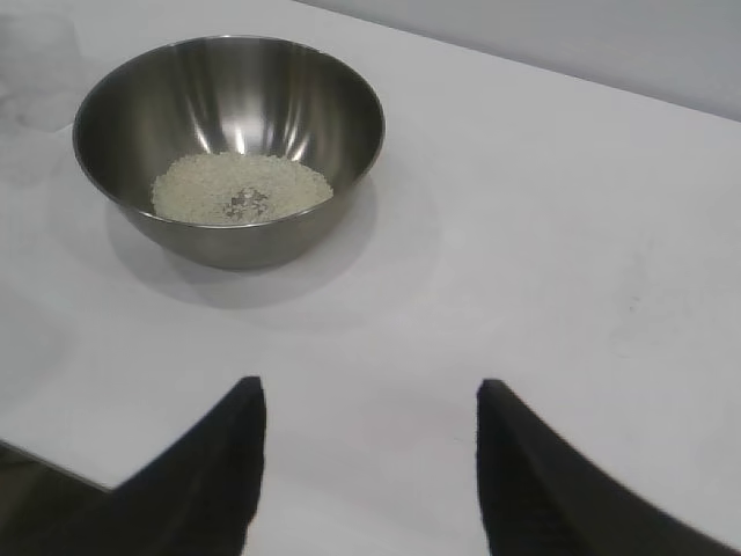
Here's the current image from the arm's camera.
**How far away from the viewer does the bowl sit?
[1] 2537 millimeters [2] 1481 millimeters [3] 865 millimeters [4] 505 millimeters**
[4]

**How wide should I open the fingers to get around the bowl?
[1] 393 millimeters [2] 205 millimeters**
[2]

